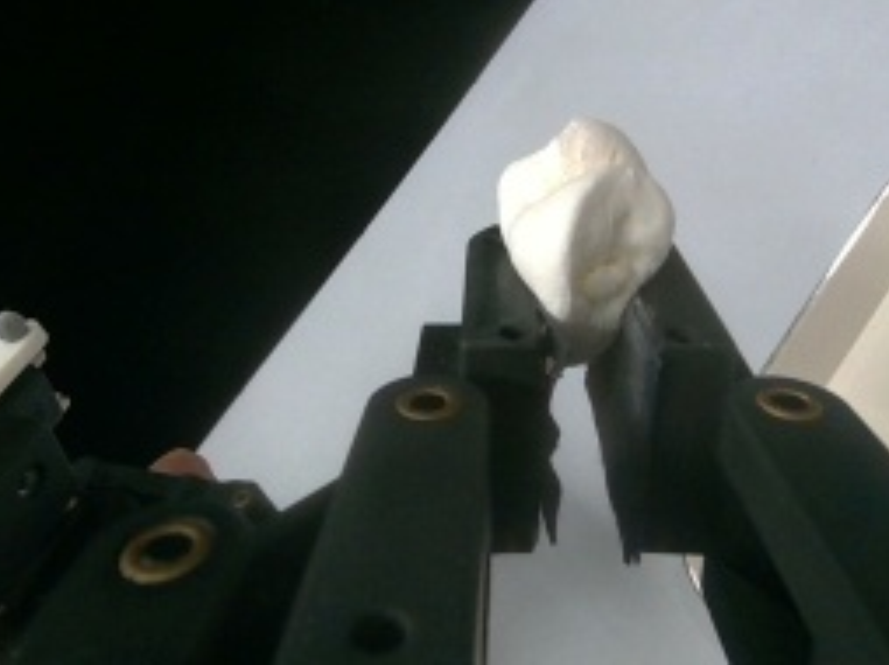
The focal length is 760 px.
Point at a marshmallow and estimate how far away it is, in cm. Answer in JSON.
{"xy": [586, 204], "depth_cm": 9.2}
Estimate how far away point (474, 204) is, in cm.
41.7
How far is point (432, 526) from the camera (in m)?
0.06
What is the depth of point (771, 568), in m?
0.07
